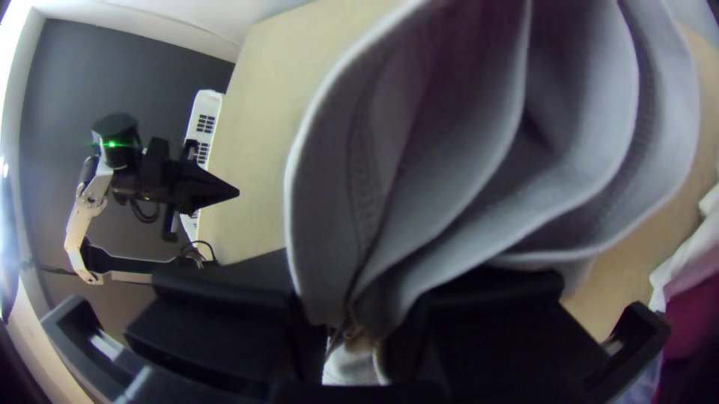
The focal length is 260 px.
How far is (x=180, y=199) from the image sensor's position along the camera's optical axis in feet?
0.911

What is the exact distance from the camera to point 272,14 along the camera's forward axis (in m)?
0.584

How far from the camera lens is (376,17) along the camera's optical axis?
1.028 ft

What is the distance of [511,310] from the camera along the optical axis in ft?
0.122

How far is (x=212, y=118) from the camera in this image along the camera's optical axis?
1.000 metres

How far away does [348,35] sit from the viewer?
13.53 inches

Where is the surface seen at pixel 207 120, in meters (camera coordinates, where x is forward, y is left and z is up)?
(0.992, 0.681, 0.230)

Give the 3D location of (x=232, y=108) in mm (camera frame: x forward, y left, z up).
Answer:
(613, 340, 169)

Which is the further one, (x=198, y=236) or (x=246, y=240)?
(x=198, y=236)

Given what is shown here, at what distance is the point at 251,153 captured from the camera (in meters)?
0.493

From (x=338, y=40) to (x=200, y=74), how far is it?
1406 mm

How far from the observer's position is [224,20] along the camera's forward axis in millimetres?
671

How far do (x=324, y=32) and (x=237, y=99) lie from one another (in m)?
0.340

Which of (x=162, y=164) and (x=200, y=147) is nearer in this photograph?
(x=162, y=164)

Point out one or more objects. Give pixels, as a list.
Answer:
- t-shirt (478,172)

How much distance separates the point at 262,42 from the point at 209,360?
2.200 feet

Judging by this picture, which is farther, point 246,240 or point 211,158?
point 211,158

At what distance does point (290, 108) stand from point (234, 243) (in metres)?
0.331
